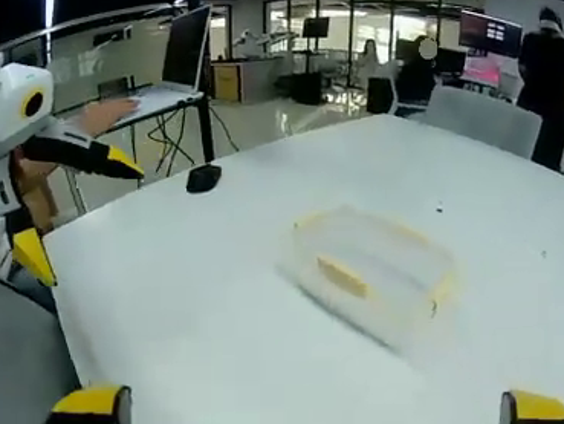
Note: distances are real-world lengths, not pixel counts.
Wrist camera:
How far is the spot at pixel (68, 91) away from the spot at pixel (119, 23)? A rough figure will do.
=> approximately 1.5 metres
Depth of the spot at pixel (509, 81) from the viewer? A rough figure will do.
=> approximately 2.9 metres
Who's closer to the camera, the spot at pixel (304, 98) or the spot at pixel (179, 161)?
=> the spot at pixel (179, 161)
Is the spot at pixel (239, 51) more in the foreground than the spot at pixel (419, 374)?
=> no
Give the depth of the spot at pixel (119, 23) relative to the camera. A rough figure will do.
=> approximately 4.7 metres
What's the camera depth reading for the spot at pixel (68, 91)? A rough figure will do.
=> approximately 4.6 metres
